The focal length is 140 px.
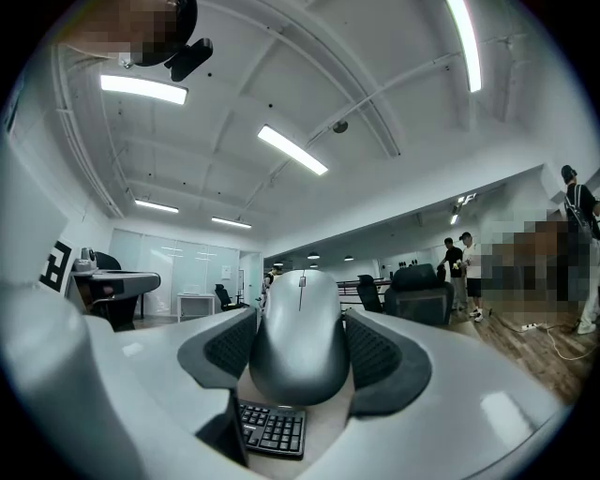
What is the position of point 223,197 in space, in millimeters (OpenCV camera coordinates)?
(-2502, -1405, 4242)

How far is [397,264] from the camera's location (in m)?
4.743

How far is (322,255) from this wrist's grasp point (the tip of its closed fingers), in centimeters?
650.2

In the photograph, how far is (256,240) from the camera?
19.410 feet

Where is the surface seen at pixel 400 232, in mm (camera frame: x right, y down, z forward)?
(3933, -300, 4781)

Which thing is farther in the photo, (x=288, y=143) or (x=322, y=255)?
(x=322, y=255)

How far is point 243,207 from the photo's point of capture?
4.658 meters

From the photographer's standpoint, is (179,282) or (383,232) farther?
(383,232)

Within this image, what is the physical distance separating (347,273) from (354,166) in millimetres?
4068

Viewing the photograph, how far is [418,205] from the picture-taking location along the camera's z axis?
213.7 cm

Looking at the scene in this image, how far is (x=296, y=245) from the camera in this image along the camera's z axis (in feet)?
14.940

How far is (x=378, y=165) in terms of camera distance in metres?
2.786

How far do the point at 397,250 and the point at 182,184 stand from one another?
7.706 meters

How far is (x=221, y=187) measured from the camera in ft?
12.618

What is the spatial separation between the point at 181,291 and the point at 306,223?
180.69 inches

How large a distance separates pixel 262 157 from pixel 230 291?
4.445 metres

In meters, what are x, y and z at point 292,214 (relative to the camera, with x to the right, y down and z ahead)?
(-0.257, -0.907, 4.942)

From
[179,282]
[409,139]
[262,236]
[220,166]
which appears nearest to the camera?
[409,139]

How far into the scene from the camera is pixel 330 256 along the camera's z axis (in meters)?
6.174

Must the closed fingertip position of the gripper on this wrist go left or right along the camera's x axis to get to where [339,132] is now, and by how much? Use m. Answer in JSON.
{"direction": "right", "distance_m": 0.541}

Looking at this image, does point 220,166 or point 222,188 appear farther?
point 222,188

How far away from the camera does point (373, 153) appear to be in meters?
2.717

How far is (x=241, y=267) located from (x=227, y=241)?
1514mm

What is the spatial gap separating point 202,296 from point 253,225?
3.571 metres

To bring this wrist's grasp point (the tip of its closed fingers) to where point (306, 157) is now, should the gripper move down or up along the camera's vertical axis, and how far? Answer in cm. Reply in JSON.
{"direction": "up", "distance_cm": 130.1}

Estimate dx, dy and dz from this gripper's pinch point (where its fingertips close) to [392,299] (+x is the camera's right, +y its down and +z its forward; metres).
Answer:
(0.756, 0.429, 0.860)

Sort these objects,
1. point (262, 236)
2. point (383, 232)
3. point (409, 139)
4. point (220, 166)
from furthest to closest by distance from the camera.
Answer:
point (262, 236), point (383, 232), point (220, 166), point (409, 139)
